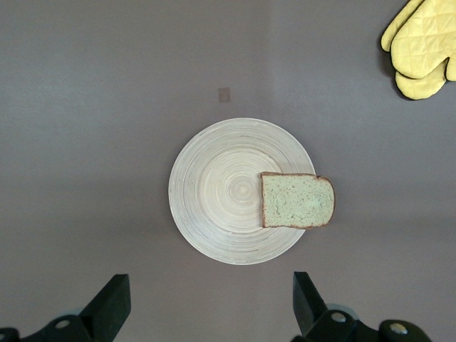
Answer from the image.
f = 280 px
**For a two-finger grasp, how wide is the bread seen at [298, 199]? In m, please. Leave out the unit.**
0.139

